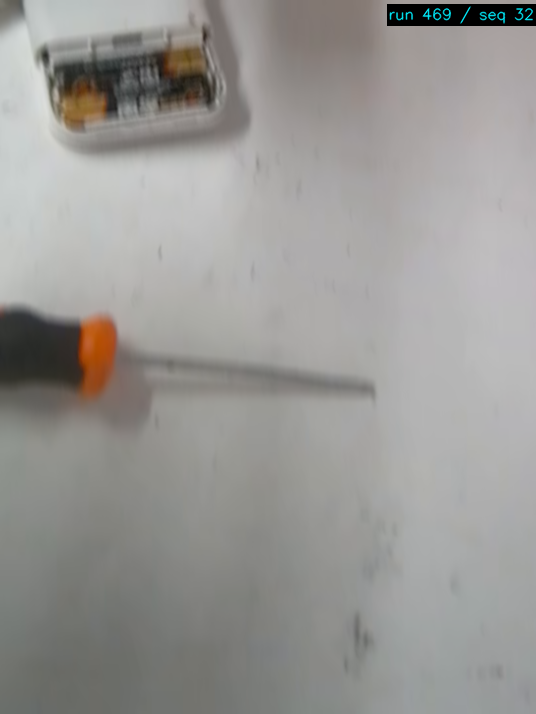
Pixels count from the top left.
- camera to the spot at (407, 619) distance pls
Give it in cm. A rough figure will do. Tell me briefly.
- Looks like 20 cm.
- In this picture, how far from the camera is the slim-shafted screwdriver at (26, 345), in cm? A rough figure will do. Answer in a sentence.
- The slim-shafted screwdriver at (26, 345) sits about 17 cm away.
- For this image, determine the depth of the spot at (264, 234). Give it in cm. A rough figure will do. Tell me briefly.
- Depth: 21 cm.
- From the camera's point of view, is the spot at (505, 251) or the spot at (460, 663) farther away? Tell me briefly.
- The spot at (505, 251).
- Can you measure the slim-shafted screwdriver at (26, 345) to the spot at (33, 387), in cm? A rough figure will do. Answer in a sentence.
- It comes to 2 cm.
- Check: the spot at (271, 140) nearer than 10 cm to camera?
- No.
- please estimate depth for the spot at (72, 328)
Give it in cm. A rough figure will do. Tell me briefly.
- Around 17 cm.
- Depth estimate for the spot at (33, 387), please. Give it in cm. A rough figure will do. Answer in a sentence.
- The camera is 18 cm from the spot at (33, 387).
